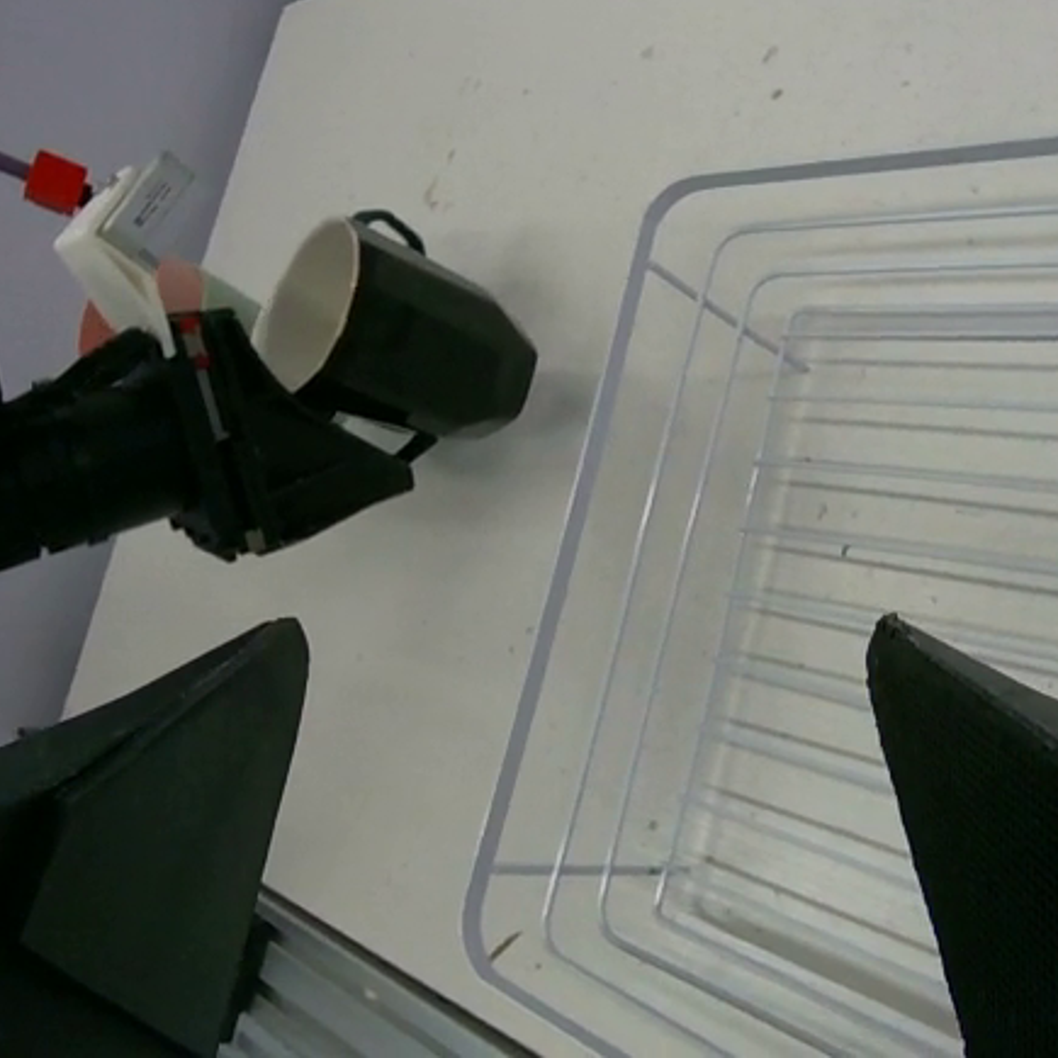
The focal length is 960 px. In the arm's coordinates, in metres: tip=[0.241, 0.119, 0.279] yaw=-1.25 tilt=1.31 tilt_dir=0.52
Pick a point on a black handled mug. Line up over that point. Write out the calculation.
Black handled mug: at (370, 329)
Going straight down, the gripper lands at: (1033, 748)
Error right in the picture ~ -0.193 m
Error up in the picture ~ 0.167 m
Picture right, in the arm's axes = (cos(yaw), sin(yaw)) = (cos(-1.25), sin(-1.25)) = (0.315, -0.949)
Picture up, in the arm's axes = (-sin(yaw), cos(yaw)) = (0.949, 0.315)
Move = error right * picture right + error up * picture up = -0.193 * (0.315, -0.949) + 0.167 * (0.949, 0.315) = (0.098, 0.236) m
Target = tip + move = (0.241, 0.119) + (0.098, 0.236) = (0.339, 0.355) m
Length of the move = sqrt(0.098**2 + 0.236**2) = 0.256 m
Already lined up (within 0.02 m)? 0.256 >= 0.02, so no
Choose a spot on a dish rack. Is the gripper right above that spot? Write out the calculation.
Dish rack: at (1003, 395)
Going straight down, the gripper lands at: (1033, 748)
Error right in the picture ~ 0.011 m (as if seen from straight overhead; perspective puts the point's pixel left of the landing spot)
Error up in the picture ~ 0.140 m
Picture right, in the arm's axes = (cos(yaw), sin(yaw)) = (cos(-1.25), sin(-1.25)) = (0.315, -0.949)
Picture up, in the arm's axes = (-sin(yaw), cos(yaw)) = (0.949, 0.315)
Move = error right * picture right + error up * picture up = 0.011 * (0.315, -0.949) + 0.140 * (0.949, 0.315) = (0.136, 0.034) m
Target = tip + move = (0.241, 0.119) + (0.136, 0.034) = (0.377, 0.153) m
Length of the move = sqrt(0.136**2 + 0.034**2) = 0.140 m
Lined up (within 0.02 m)? 0.140 >= 0.02, so no
